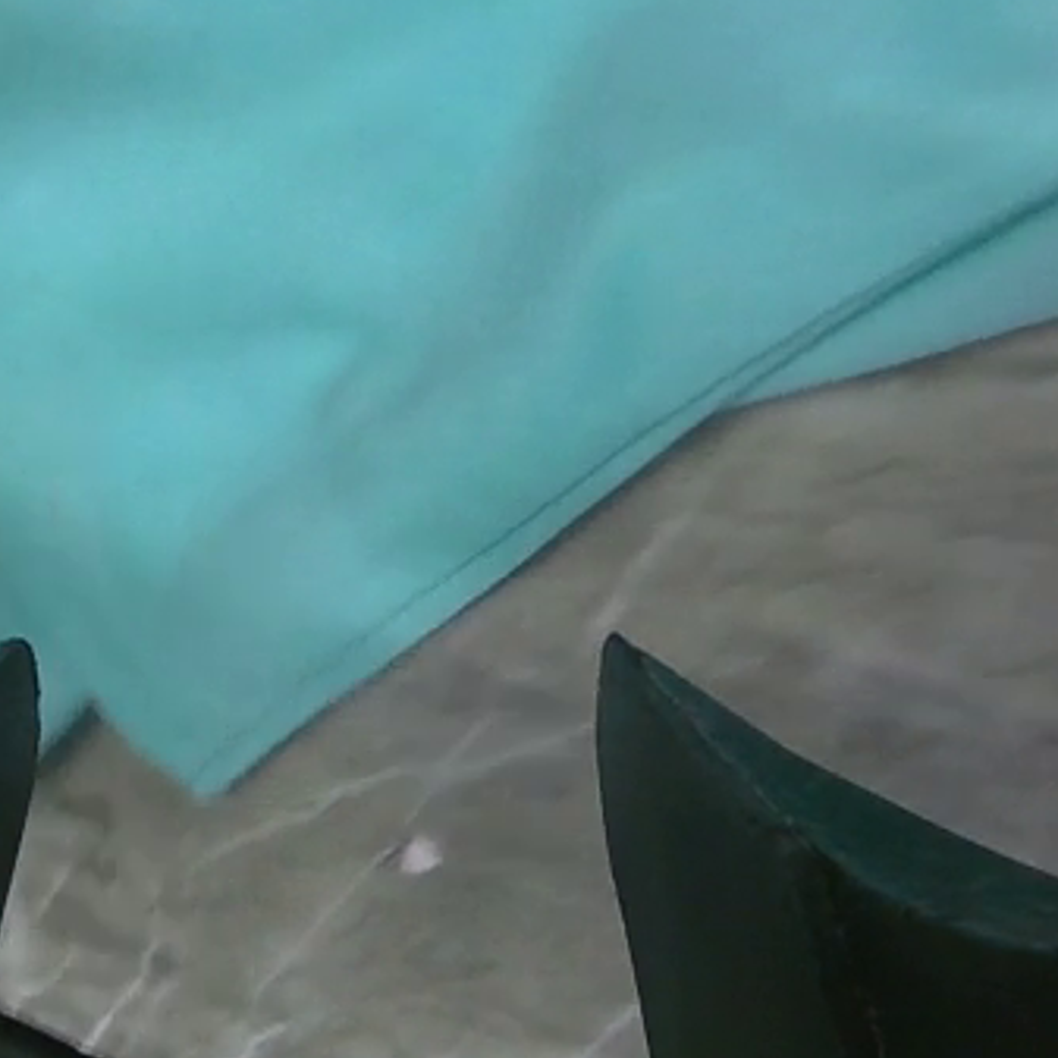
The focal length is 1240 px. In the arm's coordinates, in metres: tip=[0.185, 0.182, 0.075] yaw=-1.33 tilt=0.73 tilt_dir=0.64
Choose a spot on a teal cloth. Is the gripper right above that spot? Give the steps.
Teal cloth: at (124, 221)
Spot straight below the gripper: (453, 557)
Offset right in the picture ≈ -0.058 m
Offset up in the picture ≈ 0.056 m
Picture right, in the arm's axes = (cos(yaw), sin(yaw)) = (cos(-1.33), sin(-1.33)) = (0.238, -0.971)
Picture up, in the arm's axes = (-sin(yaw), cos(yaw)) = (0.971, 0.238)
Move = offset right × picture right + offset up × picture up = -0.058 × (0.238, -0.971) + 0.056 × (0.971, 0.238) = (0.041, 0.070) m
Goal = tip + move = (0.185, 0.182) + (0.041, 0.070) = (0.226, 0.252) m
Distance to move = √(0.041² + 0.070²) = 0.081 m
Lined up (within 0.02 m)? 0.081 ≥ 0.02, so no
